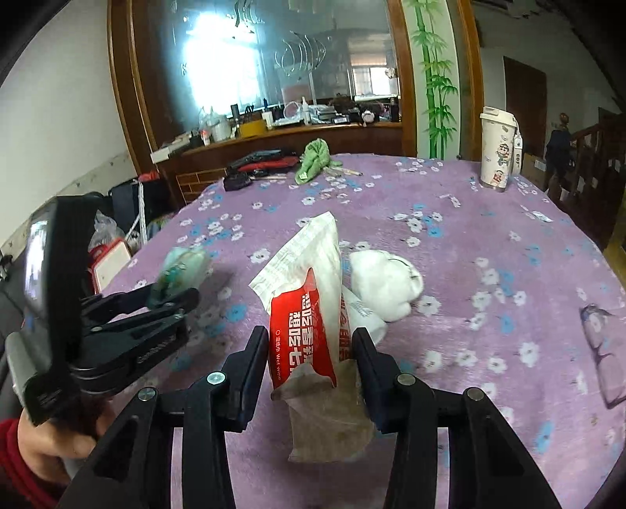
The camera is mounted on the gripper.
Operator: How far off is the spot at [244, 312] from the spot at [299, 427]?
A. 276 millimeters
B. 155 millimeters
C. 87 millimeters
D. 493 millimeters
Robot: B. 155 millimeters
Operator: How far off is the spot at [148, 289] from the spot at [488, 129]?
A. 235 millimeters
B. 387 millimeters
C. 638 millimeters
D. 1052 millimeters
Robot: C. 638 millimeters
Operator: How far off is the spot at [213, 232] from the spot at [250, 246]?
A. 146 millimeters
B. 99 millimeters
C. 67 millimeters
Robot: B. 99 millimeters
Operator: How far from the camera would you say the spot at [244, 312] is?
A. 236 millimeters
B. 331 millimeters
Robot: A. 236 millimeters
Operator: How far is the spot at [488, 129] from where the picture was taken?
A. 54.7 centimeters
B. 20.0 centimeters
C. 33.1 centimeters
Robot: C. 33.1 centimeters
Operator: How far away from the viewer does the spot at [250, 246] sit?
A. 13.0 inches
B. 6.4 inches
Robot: A. 13.0 inches
